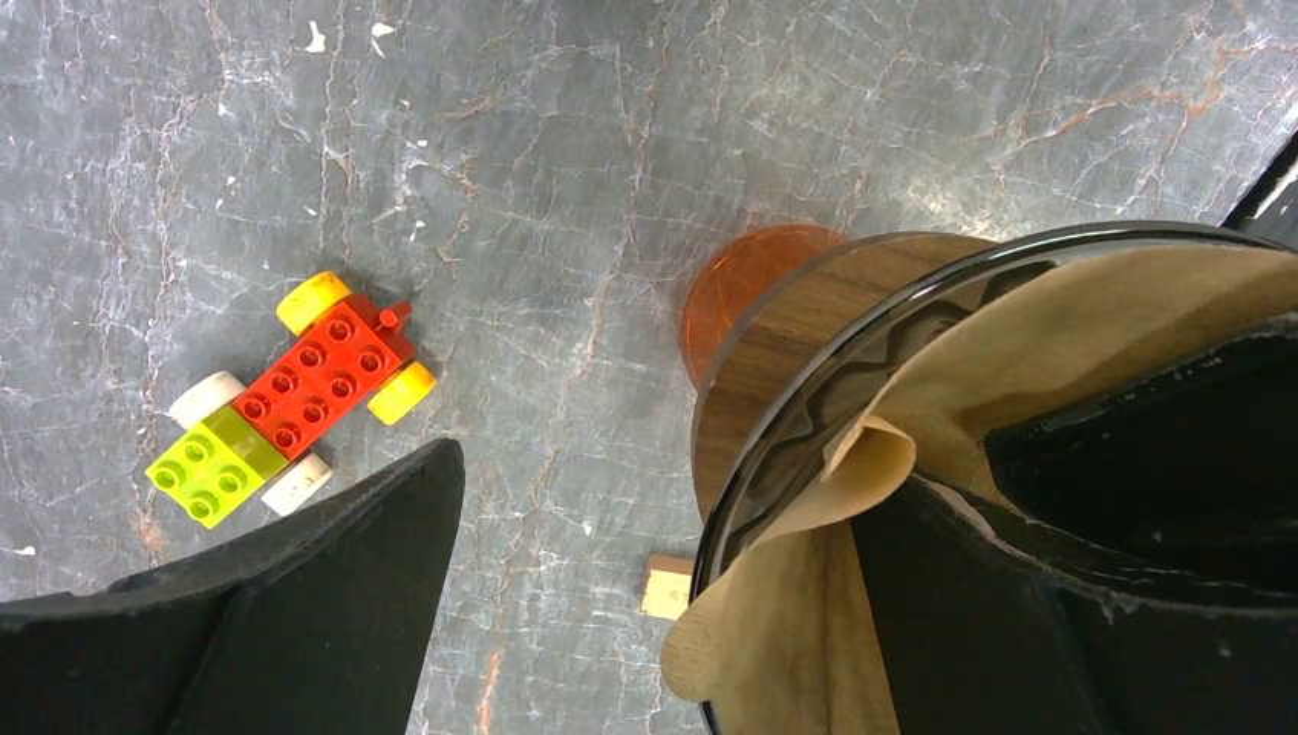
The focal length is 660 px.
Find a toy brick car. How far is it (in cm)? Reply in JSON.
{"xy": [254, 427], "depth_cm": 25.9}
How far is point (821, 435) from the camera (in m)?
0.101
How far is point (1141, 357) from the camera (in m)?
0.099
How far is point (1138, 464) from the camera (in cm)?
10.2
